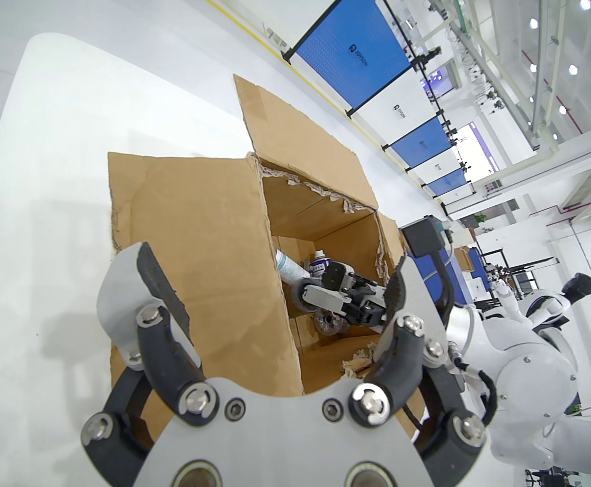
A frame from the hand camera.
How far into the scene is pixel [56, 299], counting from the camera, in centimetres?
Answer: Roughly 18.9 centimetres
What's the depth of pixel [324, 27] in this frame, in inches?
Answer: Roughly 99.7 inches
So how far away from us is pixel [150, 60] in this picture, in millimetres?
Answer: Roughly 1259 millimetres
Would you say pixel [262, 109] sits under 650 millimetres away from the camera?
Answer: Yes
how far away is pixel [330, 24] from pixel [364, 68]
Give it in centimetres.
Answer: Roughly 76.6 centimetres
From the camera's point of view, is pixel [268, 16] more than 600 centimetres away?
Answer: No
